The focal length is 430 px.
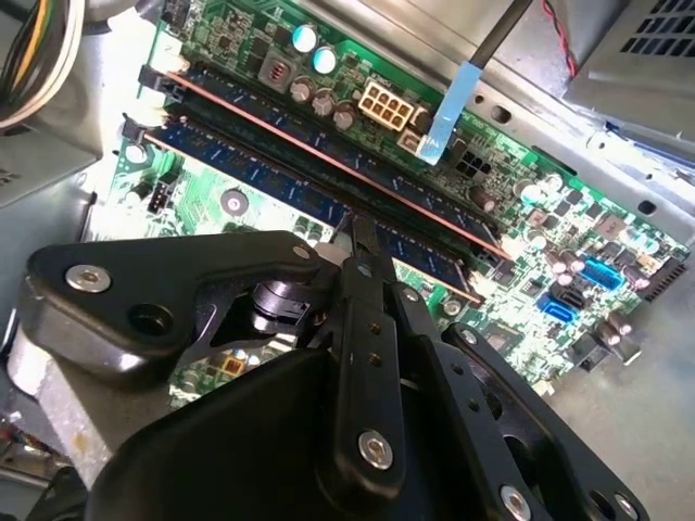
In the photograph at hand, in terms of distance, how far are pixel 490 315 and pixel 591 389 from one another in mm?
64

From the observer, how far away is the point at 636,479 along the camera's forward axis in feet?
0.578

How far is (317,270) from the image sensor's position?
0.374ft

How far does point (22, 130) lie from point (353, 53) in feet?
0.445

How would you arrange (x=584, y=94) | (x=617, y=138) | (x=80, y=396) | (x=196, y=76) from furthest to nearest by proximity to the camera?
1. (x=617, y=138)
2. (x=584, y=94)
3. (x=196, y=76)
4. (x=80, y=396)

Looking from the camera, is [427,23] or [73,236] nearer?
[427,23]

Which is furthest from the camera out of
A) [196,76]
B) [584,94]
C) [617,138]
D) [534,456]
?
[617,138]

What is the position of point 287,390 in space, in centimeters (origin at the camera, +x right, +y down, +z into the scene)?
(-1.0, 2.3, 7.4)

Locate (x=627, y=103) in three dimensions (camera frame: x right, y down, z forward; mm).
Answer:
(92, -51, 139)

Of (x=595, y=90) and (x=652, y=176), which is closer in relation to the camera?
(x=595, y=90)

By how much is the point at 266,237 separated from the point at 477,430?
0.066 m

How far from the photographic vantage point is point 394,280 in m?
0.131

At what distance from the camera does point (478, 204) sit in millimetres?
176

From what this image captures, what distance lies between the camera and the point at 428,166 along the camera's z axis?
177 mm

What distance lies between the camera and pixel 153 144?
6.76 inches

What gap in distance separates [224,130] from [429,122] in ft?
0.260

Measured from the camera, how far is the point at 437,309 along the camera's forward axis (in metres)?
0.213

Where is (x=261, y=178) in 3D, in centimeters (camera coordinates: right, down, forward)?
(-3.1, -3.0, 15.6)

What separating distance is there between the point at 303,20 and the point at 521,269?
0.142 metres

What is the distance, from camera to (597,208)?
7.35 inches

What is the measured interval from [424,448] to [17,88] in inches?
7.19

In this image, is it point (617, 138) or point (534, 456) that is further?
point (617, 138)

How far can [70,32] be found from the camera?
0.507 feet
